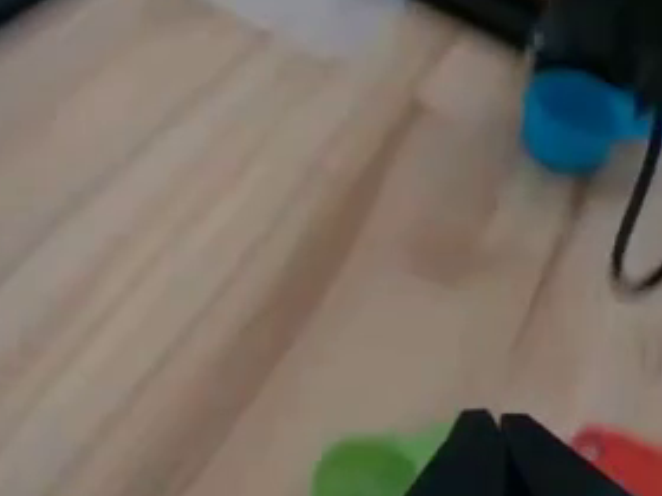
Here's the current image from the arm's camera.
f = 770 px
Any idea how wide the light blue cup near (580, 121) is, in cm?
about 7.0 centimeters
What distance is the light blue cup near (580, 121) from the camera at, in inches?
about 22.2 inches
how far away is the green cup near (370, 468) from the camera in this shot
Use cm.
about 36.3 centimeters
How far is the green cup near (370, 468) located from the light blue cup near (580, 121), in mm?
about 328 millimeters
